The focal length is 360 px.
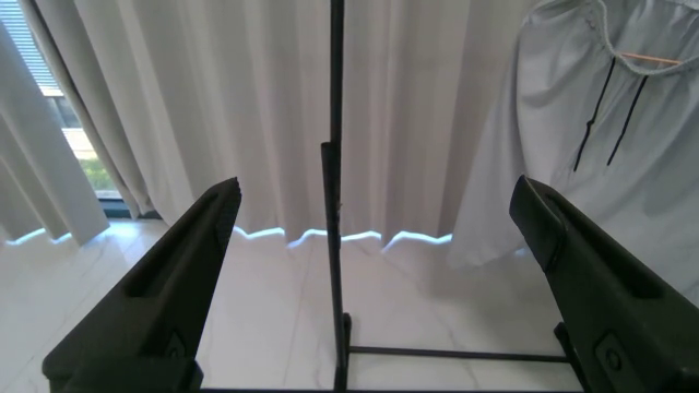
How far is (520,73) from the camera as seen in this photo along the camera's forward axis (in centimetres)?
65.6

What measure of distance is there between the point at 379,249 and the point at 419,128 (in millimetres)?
544

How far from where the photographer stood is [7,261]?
58.34 inches

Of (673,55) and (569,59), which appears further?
(569,59)

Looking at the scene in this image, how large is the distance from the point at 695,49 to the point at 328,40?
0.940m

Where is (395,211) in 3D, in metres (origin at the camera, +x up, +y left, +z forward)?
(-0.055, -0.203, 1.524)

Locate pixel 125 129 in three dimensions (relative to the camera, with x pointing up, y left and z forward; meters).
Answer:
(0.275, 0.889, 1.387)

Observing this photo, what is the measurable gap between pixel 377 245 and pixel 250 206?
57.8 cm

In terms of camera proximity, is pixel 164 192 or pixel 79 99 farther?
pixel 164 192

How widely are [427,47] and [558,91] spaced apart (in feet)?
2.108

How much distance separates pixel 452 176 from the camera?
1.421 metres

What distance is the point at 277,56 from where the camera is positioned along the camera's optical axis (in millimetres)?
1213

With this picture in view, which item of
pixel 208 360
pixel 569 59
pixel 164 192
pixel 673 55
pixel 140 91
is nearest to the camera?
pixel 673 55

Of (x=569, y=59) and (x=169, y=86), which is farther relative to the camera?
(x=169, y=86)

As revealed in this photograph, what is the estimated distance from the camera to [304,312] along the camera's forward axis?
1.264 meters

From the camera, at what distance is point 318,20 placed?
1154 millimetres

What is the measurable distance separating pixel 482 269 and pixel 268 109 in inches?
41.13

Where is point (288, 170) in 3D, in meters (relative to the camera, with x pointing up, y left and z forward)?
(0.112, 0.243, 1.445)

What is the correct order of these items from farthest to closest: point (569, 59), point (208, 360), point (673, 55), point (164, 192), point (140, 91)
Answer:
point (164, 192), point (140, 91), point (208, 360), point (569, 59), point (673, 55)

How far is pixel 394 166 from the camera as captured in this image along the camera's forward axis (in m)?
1.402

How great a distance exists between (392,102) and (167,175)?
3.184ft

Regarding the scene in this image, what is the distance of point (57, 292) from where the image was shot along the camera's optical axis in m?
1.338

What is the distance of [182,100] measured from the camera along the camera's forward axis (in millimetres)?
1297
